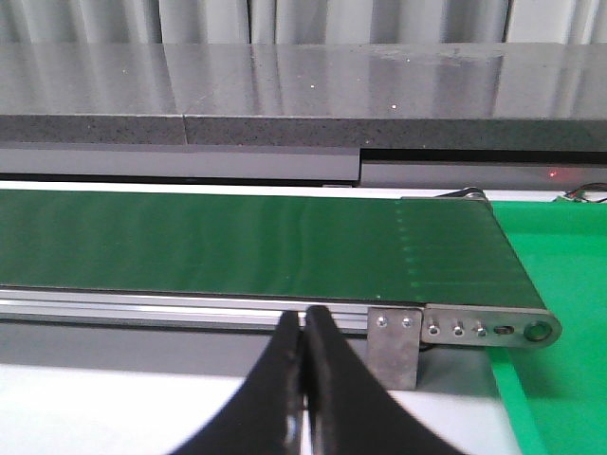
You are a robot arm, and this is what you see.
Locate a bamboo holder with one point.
no bamboo holder in view
Locate a metal bracket and estimate the distance from the camera (centimeters).
(394, 346), 30.3cm
